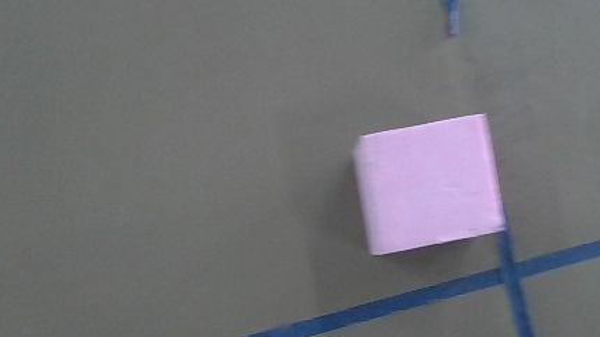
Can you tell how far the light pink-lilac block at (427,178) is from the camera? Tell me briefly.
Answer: It's 12.7 inches away.
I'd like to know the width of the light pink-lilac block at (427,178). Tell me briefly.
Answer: 2.7 inches wide.
